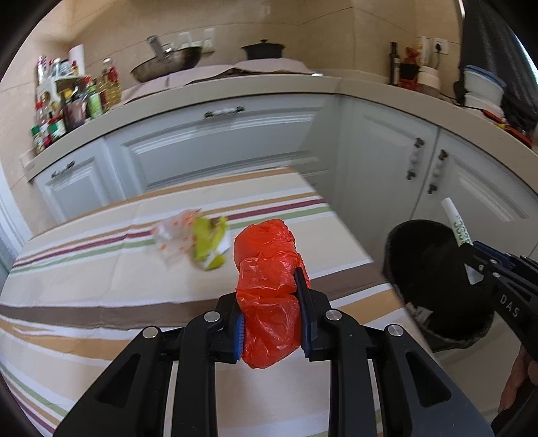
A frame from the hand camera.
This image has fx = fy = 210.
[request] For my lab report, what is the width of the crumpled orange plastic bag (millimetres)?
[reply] Maybe 29 millimetres.
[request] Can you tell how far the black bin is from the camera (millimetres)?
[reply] Depth: 359 millimetres.
